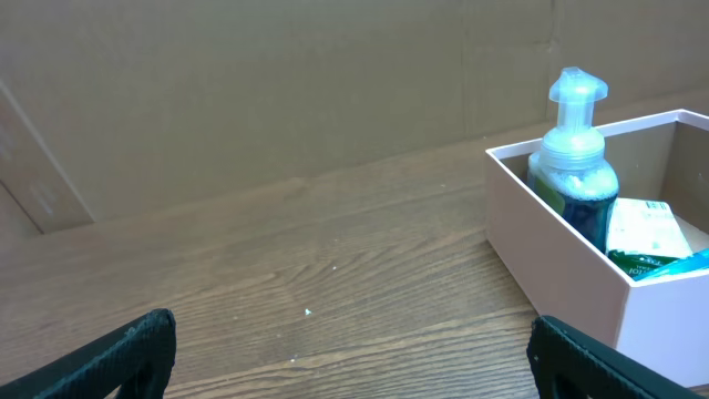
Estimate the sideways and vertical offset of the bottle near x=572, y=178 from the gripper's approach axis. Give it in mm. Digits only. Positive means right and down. (+159, +29)
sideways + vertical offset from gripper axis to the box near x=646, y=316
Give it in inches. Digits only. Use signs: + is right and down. (+6.0, +2.6)
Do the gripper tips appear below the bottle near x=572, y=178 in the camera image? yes
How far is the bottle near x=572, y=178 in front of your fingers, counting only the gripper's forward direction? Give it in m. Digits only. 0.174
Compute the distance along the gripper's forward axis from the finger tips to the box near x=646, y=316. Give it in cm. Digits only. 7.1
